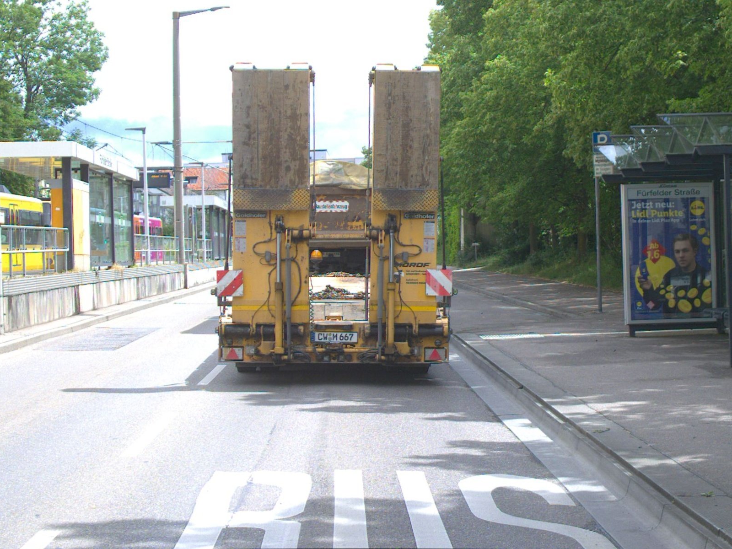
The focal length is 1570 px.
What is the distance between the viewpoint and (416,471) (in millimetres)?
10756

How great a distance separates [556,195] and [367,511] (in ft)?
127

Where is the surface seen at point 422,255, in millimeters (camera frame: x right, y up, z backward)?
(603, 200, -16615)

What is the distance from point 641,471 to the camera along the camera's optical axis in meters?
9.80

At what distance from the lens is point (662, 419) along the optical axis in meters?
12.3

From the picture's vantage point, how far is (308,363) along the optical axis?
659 inches

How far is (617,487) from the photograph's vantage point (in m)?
9.91

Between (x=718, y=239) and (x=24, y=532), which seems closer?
(x=24, y=532)

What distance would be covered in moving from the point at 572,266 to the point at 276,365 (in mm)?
44813

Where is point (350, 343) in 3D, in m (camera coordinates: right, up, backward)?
(-0.17, -0.73, -16.87)

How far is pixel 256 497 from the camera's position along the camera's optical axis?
9.66 meters

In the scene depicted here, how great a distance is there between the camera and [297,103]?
645 inches

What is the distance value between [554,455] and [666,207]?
11.1 m

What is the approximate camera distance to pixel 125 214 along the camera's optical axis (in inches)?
1494

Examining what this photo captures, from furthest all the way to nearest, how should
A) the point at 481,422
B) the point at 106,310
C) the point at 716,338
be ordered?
1. the point at 106,310
2. the point at 716,338
3. the point at 481,422

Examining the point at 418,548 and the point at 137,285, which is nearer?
the point at 418,548

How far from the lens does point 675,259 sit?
22312 mm

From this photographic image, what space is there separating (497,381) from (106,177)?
1923 centimetres

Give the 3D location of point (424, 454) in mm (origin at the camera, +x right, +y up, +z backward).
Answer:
(437, -1327, -11612)

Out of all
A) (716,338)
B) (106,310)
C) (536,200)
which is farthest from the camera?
(536,200)

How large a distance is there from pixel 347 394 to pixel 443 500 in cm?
683

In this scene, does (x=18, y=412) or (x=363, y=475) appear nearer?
(x=363, y=475)

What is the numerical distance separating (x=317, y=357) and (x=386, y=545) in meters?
8.66
